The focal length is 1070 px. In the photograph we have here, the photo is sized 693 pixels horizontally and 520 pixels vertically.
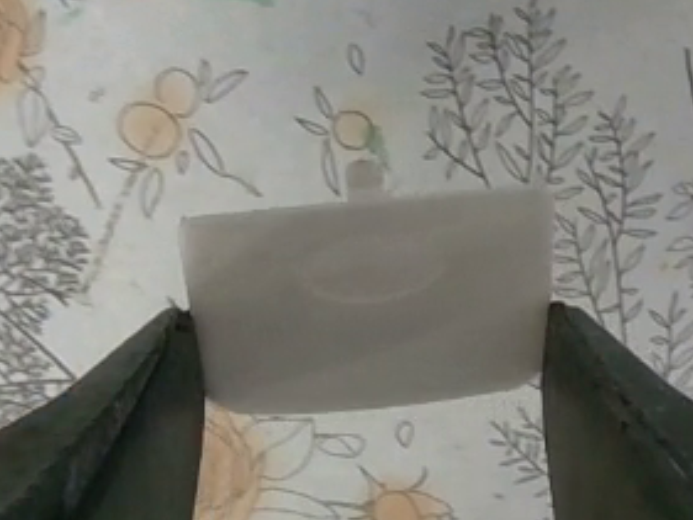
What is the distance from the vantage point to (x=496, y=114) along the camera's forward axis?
217mm

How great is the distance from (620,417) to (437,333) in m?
0.054

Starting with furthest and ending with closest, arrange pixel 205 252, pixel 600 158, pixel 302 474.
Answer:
pixel 302 474, pixel 600 158, pixel 205 252

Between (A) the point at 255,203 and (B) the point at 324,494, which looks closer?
(A) the point at 255,203

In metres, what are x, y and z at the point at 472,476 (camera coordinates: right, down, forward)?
(0.029, 0.049, 0.243)

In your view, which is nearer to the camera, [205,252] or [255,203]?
[205,252]

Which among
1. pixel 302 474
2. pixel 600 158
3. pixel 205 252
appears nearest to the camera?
pixel 205 252

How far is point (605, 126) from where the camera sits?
0.710 feet

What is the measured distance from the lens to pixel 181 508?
0.427 feet

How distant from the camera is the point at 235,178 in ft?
0.732

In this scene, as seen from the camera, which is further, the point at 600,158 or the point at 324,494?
the point at 324,494

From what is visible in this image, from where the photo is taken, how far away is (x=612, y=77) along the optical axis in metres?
0.213

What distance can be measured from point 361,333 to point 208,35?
8.8 cm

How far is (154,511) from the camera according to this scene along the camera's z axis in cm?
11.4

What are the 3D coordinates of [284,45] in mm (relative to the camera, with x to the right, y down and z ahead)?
(-12, -43, 214)

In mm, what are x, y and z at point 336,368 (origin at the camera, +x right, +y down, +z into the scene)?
(-1, 16, 156)

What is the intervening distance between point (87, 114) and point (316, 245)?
0.095m

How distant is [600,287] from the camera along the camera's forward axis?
0.746ft

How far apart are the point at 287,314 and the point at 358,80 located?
0.262 feet

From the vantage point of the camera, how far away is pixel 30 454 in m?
0.096

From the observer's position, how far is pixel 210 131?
22.0cm

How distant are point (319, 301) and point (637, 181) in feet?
0.322
